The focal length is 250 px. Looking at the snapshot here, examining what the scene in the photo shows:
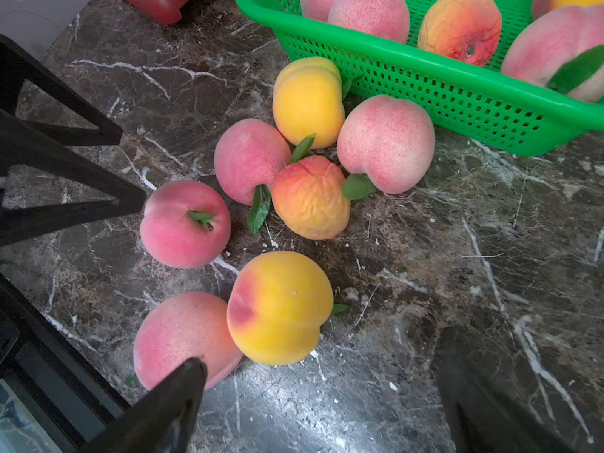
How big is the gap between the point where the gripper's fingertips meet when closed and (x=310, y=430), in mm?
165

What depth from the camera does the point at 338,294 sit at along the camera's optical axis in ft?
0.791

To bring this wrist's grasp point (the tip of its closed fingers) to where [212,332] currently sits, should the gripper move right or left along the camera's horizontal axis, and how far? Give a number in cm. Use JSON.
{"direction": "left", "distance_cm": 7.6}

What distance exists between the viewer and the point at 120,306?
29.8cm

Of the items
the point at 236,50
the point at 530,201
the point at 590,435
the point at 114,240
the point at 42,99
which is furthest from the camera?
the point at 42,99

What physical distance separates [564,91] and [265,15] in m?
0.257

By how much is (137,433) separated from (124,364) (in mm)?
267

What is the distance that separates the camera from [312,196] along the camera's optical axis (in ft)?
0.677

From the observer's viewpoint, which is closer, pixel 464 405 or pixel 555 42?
pixel 464 405

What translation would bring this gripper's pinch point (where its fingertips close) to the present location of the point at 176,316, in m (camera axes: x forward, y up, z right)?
(0.102, -0.012, -0.101)

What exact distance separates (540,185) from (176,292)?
0.379m

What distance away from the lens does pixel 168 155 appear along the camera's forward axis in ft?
1.126

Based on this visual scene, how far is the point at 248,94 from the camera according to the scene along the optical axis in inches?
13.37

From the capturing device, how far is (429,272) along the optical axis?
0.225 m

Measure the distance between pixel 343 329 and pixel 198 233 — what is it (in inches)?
6.00

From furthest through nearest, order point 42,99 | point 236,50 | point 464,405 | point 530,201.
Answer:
point 42,99 → point 236,50 → point 530,201 → point 464,405

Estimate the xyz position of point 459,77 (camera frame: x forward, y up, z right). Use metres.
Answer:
(0.165, 0.096, 0.109)

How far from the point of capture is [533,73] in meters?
0.192

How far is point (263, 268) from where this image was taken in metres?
0.189

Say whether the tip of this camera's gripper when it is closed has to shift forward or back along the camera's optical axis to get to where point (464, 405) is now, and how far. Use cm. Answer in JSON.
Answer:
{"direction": "back", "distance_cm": 1.8}

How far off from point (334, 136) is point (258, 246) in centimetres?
13.2

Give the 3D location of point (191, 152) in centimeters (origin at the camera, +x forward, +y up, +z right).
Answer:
(33.5, 8.8, -13.9)

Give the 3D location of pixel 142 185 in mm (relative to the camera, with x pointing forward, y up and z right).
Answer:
(339, 48, -199)

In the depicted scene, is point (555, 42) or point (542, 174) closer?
point (555, 42)

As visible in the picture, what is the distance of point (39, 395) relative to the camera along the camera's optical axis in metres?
0.290

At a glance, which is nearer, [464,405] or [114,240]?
[464,405]

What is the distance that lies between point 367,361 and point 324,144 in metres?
0.191
